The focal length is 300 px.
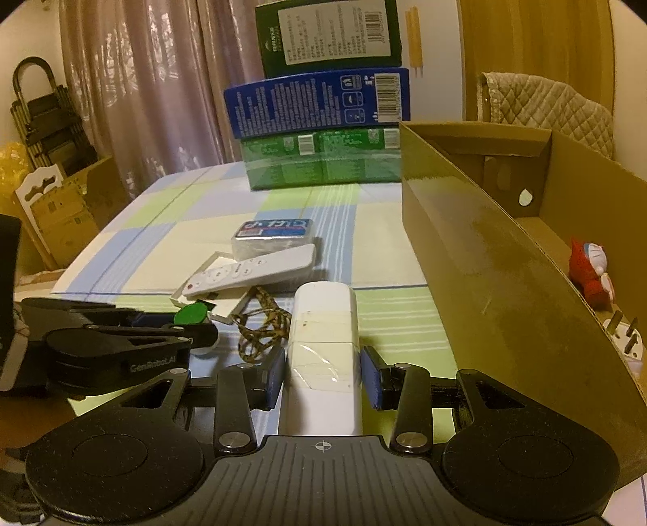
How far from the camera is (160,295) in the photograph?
313 millimetres

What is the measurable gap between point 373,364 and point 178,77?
1.654 meters

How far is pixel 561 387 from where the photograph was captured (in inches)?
2.90

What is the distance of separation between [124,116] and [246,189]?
1.441 m

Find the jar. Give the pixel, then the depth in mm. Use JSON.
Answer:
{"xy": [192, 314], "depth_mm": 220}

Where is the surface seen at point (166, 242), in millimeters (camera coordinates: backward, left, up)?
(-406, 233, 56)

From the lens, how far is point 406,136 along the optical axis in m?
0.263

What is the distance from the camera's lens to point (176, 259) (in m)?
0.365

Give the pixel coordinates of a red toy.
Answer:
[588, 271]

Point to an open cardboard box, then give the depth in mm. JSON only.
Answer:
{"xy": [465, 243], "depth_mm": 160}

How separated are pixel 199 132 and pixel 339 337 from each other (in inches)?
62.51

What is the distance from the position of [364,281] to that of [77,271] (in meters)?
0.464

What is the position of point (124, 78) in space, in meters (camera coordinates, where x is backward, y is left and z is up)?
(-1.099, 1.081, 1.098)

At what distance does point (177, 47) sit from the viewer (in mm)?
1038

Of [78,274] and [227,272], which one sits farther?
[78,274]

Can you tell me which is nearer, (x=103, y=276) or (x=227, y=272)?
(x=227, y=272)

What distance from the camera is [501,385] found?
0.244 ft

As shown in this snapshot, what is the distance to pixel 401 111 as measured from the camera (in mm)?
381

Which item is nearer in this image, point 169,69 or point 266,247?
point 266,247

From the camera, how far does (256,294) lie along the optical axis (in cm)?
28.8
